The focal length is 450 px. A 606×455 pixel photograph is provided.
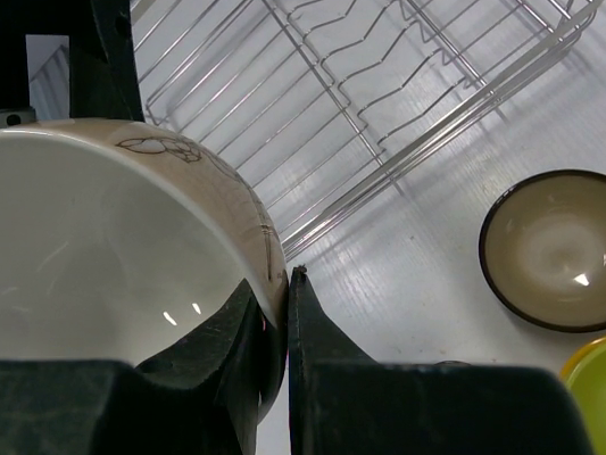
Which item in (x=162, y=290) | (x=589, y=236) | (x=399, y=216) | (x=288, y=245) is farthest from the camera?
(x=288, y=245)

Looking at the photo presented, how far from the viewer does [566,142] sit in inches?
14.54

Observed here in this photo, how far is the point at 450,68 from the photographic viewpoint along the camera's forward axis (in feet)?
1.371

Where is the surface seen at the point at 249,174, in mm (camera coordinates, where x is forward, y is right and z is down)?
(505, -61, -60)

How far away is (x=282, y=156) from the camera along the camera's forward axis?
489mm

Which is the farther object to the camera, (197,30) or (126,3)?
(197,30)

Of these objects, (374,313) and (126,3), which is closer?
(126,3)

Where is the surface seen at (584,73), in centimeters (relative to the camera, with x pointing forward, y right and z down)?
(36.9, 23.2, -12.7)

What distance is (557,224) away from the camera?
1.166 ft

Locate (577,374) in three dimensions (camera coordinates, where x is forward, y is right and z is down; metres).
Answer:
(0.279, 0.170, 0.092)

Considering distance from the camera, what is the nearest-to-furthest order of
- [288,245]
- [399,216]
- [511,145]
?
[511,145] < [399,216] < [288,245]

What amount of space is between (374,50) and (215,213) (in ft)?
1.311

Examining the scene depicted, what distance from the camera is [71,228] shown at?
0.502 feet

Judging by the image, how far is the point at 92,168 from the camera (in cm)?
14.1

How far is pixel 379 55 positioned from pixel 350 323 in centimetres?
26.9

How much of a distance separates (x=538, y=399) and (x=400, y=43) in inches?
18.11

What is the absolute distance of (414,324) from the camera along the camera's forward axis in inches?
16.04

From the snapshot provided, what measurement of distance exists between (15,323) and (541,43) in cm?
33.3

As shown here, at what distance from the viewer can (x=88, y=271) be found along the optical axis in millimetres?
163

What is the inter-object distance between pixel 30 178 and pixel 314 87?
0.387 m

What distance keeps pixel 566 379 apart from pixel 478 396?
32.3 centimetres

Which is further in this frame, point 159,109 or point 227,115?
point 159,109

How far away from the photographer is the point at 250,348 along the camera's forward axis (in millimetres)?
84
